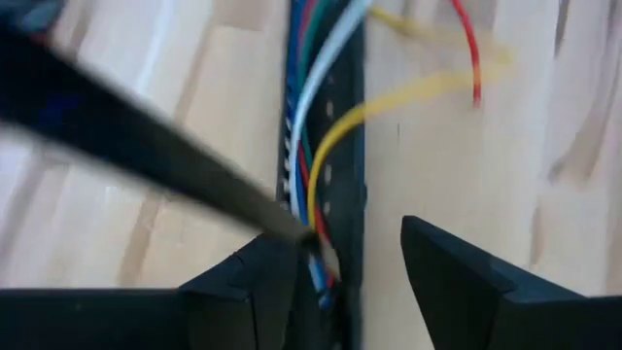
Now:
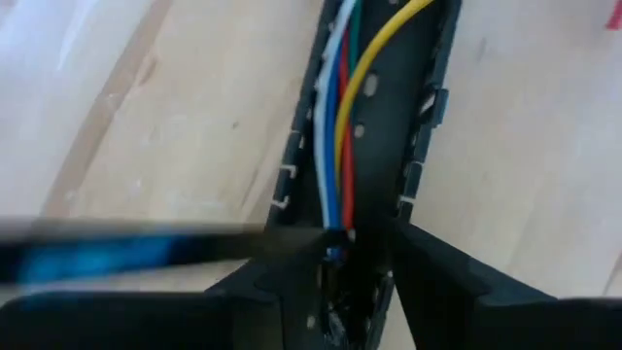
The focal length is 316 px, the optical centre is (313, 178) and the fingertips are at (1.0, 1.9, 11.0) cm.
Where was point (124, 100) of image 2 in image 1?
[155, 220]
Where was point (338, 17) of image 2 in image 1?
[291, 139]
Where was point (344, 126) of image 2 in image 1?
[314, 207]
